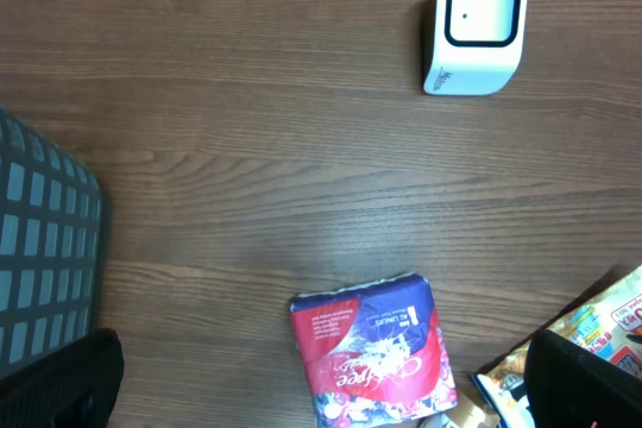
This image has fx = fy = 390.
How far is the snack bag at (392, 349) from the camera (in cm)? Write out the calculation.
Physical span ≈ 12.7 cm
Opposite edges: (306, 367), (441, 340)
Span in pixels = √((441 − 306)² + (367 − 340)²) = 138 px
Distance = focal length × physical span / span in pixels = 390 × 12.7 / 138 = 35.9 cm
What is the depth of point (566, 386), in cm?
7.4
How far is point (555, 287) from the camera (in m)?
0.41
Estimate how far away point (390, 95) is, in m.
0.45
